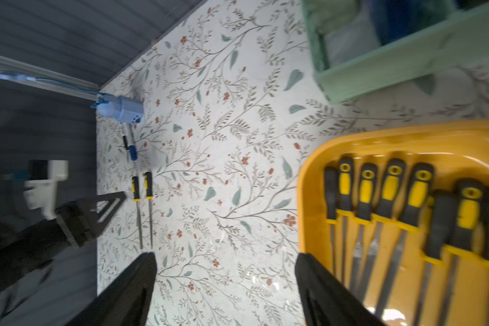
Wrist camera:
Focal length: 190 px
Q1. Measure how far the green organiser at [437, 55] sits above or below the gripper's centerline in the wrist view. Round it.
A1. 9 cm up in the wrist view.

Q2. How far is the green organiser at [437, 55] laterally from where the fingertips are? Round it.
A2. From here, 17 cm right.

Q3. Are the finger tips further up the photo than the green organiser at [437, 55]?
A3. No.

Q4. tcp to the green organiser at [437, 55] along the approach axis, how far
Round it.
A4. Roughly 11 cm ahead of the tips.

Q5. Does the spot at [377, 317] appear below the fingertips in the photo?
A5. Yes.

